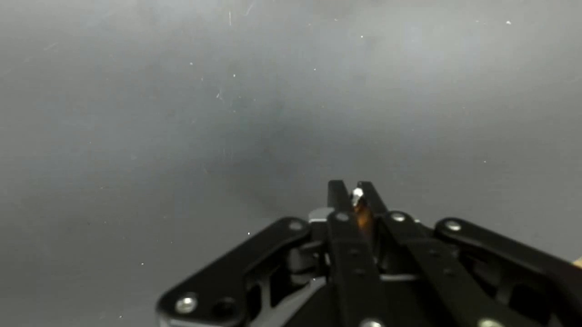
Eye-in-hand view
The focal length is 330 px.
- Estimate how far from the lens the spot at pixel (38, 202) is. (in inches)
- Around 9.8 inches.
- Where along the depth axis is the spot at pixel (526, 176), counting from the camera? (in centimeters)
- 28.3 centimeters.
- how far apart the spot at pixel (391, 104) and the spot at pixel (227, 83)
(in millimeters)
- 123 millimeters or so.
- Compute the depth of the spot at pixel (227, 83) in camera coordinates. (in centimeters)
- It's 23.6 centimeters away.
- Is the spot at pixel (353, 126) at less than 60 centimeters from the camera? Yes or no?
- Yes.
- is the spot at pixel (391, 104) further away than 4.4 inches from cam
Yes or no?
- Yes.
